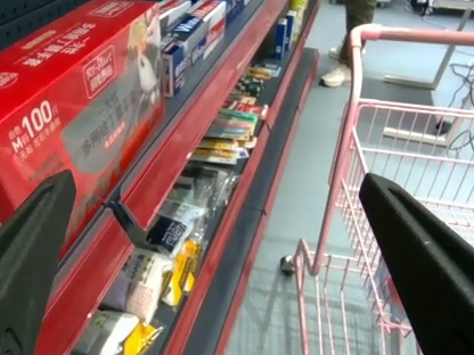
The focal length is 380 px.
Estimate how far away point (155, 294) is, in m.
0.663
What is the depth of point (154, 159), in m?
0.366
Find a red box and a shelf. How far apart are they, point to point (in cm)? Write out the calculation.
Red box: at (33, 115), depth ≈ 21.8 cm
Shelf: at (169, 149), depth ≈ 39.0 cm
Offset across the image ≈ 6.8 cm
Depth offset = 39.0 - 21.8 = 17.2 cm
Total distance = √(offset across the image² + depth offset²) = √(6.8² + 17.2²) = 18.5 cm
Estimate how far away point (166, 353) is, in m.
0.647
